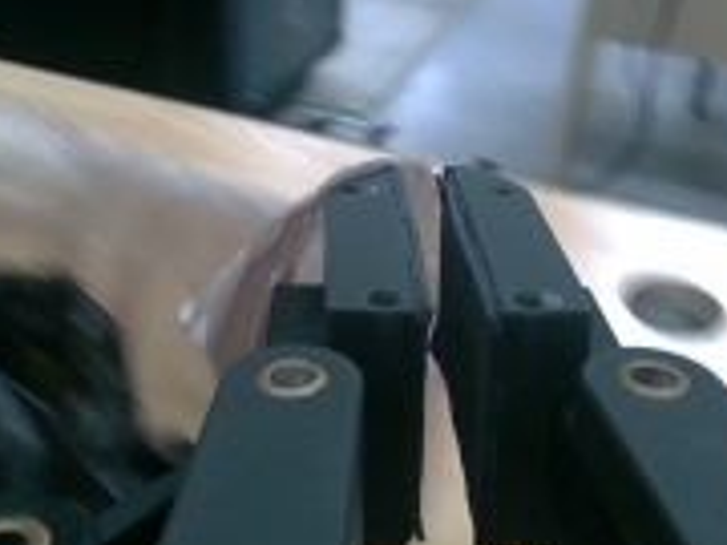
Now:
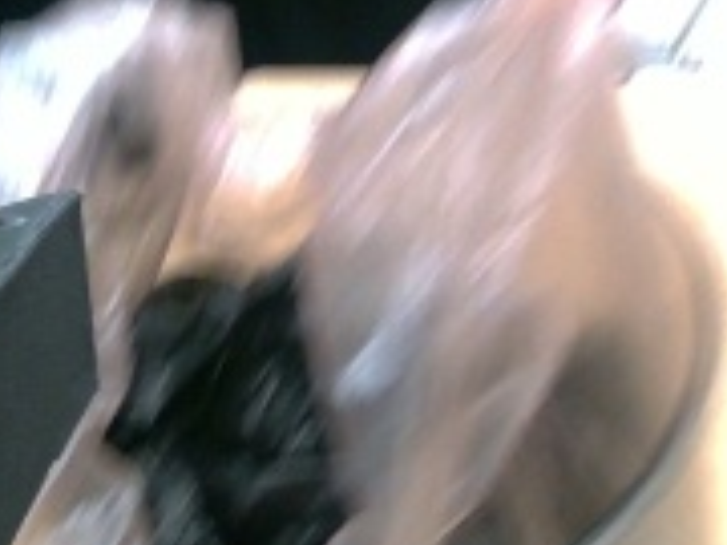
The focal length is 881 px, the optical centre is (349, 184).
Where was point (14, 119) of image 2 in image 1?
out of view
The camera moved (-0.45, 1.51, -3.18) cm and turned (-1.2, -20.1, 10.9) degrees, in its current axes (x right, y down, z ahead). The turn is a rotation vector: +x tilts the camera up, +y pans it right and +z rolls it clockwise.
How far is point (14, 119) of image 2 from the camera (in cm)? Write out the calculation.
In image 1: out of view, so can't triangulate
Depth by eye ≈ 15.3 cm
